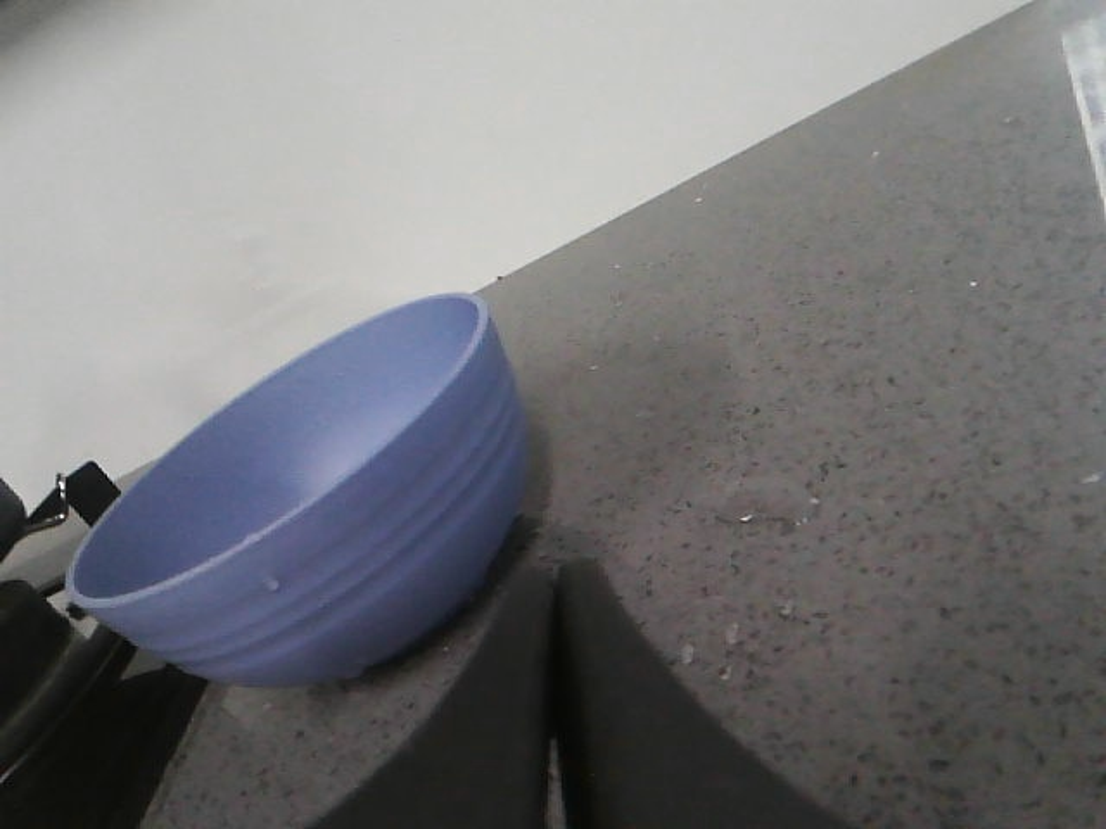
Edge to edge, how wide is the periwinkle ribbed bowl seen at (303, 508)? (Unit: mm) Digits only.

121

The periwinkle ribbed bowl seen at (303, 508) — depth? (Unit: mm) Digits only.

197

